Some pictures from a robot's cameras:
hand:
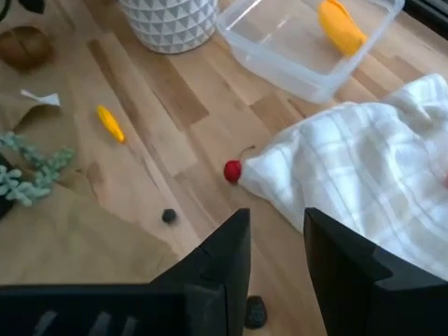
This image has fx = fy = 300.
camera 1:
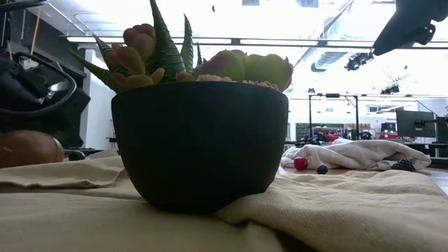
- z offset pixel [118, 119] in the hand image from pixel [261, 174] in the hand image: 4.2 in
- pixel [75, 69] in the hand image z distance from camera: 17.6 in
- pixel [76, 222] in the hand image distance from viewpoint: 13.0 in
